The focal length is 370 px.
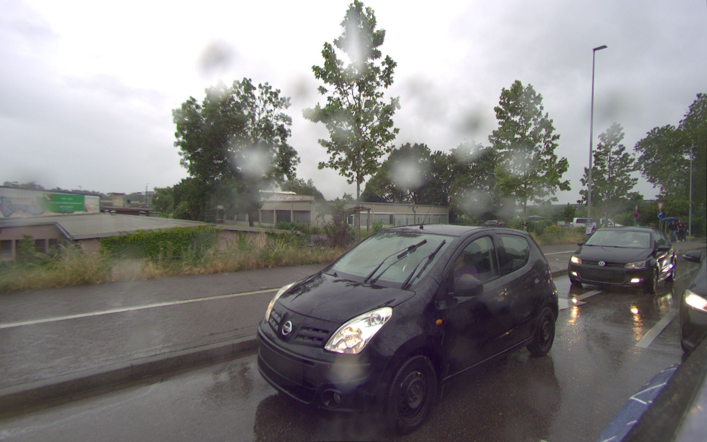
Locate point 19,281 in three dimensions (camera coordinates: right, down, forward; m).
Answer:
(-5.38, 1.02, 5.98)

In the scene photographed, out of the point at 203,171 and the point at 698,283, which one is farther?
the point at 203,171

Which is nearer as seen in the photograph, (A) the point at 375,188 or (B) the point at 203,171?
(B) the point at 203,171

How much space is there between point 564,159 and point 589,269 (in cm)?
1391

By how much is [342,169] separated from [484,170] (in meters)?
55.5

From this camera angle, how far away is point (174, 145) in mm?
32810

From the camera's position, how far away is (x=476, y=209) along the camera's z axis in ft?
224

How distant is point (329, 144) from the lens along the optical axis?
43.9 feet

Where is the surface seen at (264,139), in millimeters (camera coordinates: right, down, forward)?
(-8902, -7851, 38636)

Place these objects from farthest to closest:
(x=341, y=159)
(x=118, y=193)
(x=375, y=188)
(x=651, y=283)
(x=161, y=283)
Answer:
(x=375, y=188)
(x=118, y=193)
(x=341, y=159)
(x=651, y=283)
(x=161, y=283)

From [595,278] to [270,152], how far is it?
3106 centimetres

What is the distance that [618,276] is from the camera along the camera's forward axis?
7.93 meters

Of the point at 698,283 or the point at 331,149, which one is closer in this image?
the point at 698,283

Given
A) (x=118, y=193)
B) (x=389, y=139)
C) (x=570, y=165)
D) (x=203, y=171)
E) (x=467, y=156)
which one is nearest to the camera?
(x=389, y=139)

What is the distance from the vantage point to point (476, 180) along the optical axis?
6212 centimetres

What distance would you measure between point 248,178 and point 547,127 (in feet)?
82.4

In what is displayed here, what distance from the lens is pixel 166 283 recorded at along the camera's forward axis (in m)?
6.78

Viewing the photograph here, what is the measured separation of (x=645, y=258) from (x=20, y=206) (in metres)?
56.8

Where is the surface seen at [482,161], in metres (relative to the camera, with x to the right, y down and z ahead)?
(22.76, -9.03, 62.43)

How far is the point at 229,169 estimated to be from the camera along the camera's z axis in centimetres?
3289

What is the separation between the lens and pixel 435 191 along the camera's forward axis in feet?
232

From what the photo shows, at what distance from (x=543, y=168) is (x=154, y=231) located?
69.1ft

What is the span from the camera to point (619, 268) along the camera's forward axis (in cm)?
777
